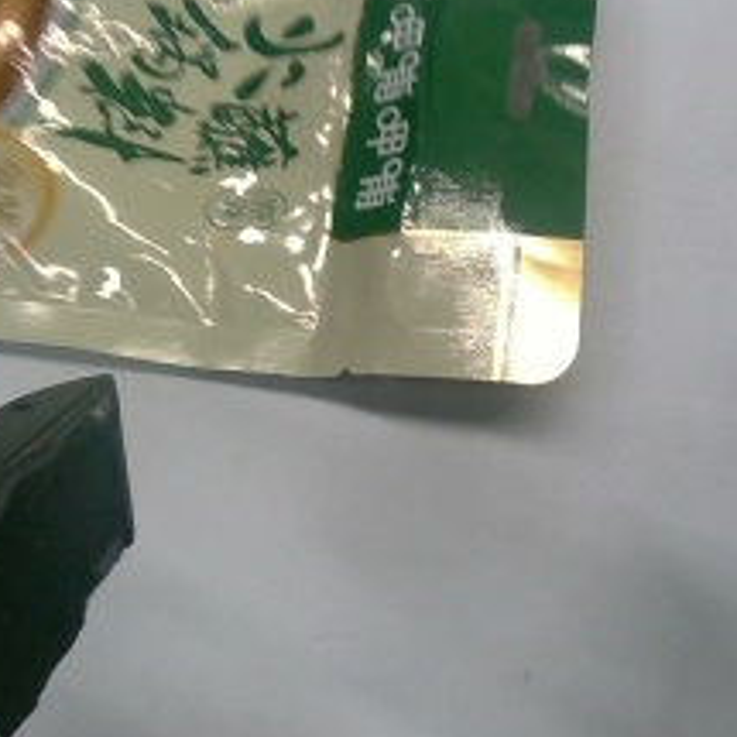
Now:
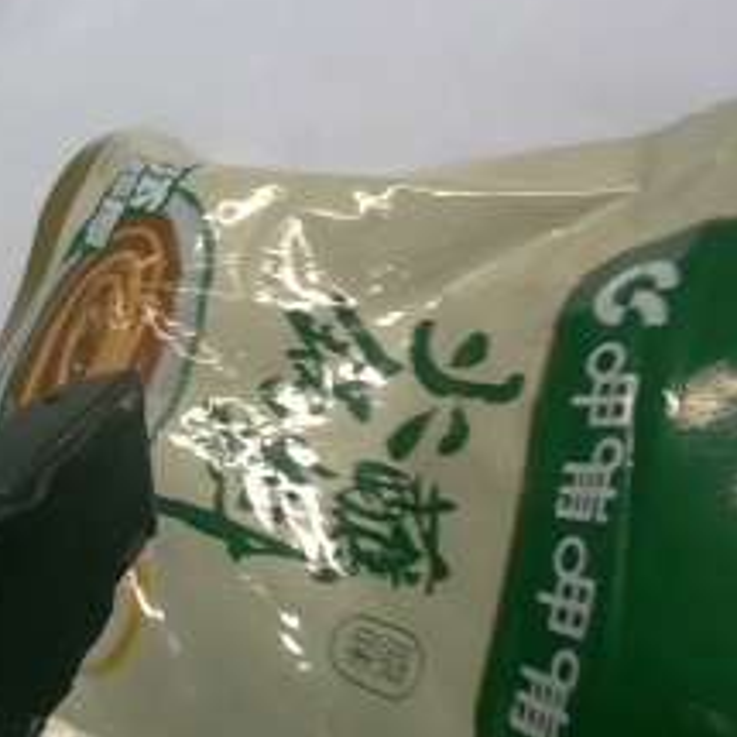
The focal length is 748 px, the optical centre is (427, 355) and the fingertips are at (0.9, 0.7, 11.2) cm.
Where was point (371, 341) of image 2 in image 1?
[213, 29]
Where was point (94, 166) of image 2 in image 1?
out of view
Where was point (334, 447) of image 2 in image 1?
[192, 94]
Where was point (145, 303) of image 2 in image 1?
[27, 0]
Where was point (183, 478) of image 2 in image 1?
[77, 111]
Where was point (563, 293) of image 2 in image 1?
out of view
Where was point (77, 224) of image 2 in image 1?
out of view
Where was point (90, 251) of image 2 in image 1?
out of view
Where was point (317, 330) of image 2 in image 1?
[171, 18]
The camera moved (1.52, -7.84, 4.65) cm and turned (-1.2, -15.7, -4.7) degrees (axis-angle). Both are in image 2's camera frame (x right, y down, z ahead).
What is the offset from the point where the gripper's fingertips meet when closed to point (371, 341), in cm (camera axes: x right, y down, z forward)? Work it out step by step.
Match in image 1: (213, 29)
Lens distortion: small
With the camera's turn undone = (213, 29) rotated by (1.2, 15.7, 4.7) degrees = (449, 14)
Shift in y = 14 - 341 = -327 px
Pixels from centre = 14 - 355 = -341 px
Depth = (focal length * move down - pixels from centre * move ahead) / shift = (748 * (-7.84) - (-341) * 4.65) / (-327) = (-5864.32 - (-1585.65)) / (-327) = -4278.67 / (-327) = 13.1 cm
Right of the camera = (x - centre x) * depth / focal length = (371 - 427) * 13.1 / 748 = -1.0 cm
Down from the camera = (y - centre y) * depth / focal length = (341 - 355) * 13.1 / 748 = -0.2 cm
From the fingertips = (right, down, depth) - fingertips = (-1.0, -0.2, 13.1) - (0.9, 0.7, 11.2) = (-1.9, -0.9, 1.9) cm
Between the fingers? no
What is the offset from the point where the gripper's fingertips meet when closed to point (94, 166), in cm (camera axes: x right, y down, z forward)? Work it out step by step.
Match in image 1: out of view, so can't triangulate
Estimated depth ~ 15.4 cm
Right of the camera = (x - centre x) * depth / focal length = (94 - 427) * 15.4 / 748 = -6.9 cm
Down from the camera = (y - centre y) * depth / focal length = (166 - 355) * 15.4 / 748 = -3.9 cm
From the fingertips = (right, down, depth) - fingertips = (-6.9, -3.9, 15.4) - (0.9, 0.7, 11.2) = (-7.8, -4.6, 4.2) cm
Between the fingers? no
